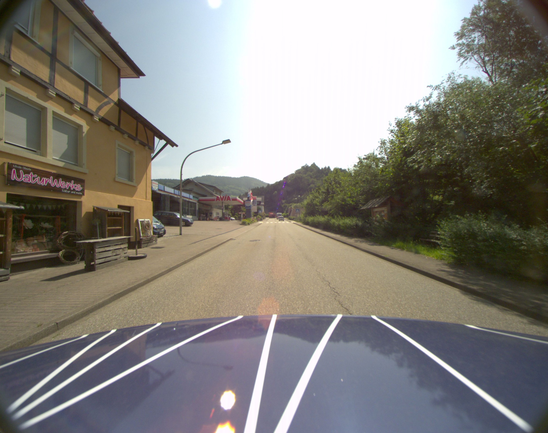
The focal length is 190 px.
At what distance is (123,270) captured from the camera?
5982 millimetres

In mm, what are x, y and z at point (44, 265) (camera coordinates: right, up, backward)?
(-6882, -1396, -5742)

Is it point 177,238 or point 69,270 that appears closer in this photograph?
point 69,270

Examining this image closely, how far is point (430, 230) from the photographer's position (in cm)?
987

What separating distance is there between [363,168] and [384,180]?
112 inches

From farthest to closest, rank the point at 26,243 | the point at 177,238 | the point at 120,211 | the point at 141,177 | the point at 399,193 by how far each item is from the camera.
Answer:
the point at 177,238 → the point at 399,193 → the point at 141,177 → the point at 120,211 → the point at 26,243

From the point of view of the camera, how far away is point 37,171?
5607mm

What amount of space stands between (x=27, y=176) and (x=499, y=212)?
1692cm

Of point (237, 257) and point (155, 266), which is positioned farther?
point (237, 257)

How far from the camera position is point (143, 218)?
1005 cm

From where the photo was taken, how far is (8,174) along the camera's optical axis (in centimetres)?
495

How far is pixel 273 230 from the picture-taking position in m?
22.7

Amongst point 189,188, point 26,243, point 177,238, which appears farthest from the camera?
point 189,188

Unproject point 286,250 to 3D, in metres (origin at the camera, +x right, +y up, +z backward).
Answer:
(0.55, -1.54, -9.17)

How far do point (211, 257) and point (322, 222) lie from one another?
1509cm

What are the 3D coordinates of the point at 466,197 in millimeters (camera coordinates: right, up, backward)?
(8816, 991, -8869)

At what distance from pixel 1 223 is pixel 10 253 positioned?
790 millimetres

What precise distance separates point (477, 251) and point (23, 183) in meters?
12.3

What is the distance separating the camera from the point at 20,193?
5.18 metres

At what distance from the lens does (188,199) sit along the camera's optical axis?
34.8m

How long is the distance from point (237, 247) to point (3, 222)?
7.87 metres

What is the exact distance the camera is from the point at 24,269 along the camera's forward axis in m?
5.29

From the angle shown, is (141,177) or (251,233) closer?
(141,177)
